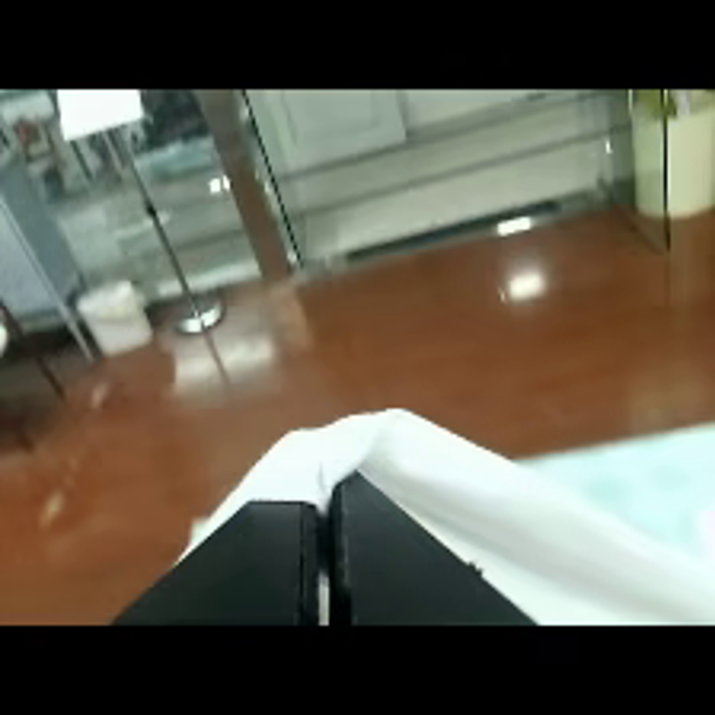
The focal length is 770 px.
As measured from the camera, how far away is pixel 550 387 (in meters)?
1.102

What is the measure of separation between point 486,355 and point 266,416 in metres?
0.366

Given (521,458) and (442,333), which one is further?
(442,333)

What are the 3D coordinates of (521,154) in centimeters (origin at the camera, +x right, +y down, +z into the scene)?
(41.8, -47.7, 169.7)

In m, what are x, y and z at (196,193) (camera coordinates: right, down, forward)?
(-0.297, -0.385, 1.666)

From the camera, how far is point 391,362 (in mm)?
1275

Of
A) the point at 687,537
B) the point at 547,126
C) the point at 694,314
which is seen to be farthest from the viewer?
the point at 547,126

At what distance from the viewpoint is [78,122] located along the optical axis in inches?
56.33

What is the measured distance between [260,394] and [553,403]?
19.47 inches

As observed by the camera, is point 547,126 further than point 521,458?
Yes

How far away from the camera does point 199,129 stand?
1599 mm

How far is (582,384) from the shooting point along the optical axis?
1.089m

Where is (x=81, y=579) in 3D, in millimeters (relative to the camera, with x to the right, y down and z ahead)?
(-349, 291, 1063)

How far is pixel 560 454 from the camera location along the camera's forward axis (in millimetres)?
994

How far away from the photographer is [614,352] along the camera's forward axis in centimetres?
112.7

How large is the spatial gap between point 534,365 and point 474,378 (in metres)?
0.092

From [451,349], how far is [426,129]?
0.646 metres

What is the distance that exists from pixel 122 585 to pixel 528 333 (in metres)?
0.718

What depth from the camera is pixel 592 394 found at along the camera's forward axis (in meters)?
1.067

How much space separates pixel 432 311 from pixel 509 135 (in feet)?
1.803

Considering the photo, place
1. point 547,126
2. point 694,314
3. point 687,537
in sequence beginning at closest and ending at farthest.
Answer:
1. point 687,537
2. point 694,314
3. point 547,126

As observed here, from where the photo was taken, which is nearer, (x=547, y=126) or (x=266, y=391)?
(x=266, y=391)

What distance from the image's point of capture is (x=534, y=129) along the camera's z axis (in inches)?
65.65
